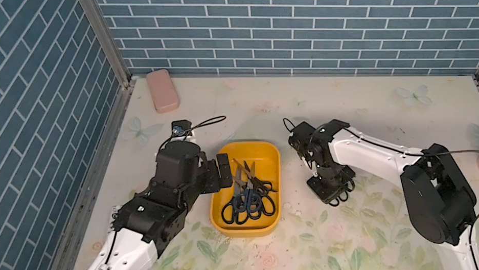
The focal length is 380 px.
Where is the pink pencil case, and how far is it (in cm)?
(163, 92), 116.9 cm
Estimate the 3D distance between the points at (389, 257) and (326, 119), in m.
0.419
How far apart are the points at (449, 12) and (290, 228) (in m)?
0.752
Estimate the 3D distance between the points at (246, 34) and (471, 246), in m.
0.820
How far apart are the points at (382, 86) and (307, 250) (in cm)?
58.8
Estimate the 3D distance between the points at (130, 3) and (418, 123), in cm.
90.6
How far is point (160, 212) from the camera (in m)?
0.552
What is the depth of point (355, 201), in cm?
95.8
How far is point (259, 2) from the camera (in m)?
1.059
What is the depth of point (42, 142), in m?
0.854
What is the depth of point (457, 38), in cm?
116.3
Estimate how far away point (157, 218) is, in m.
0.544
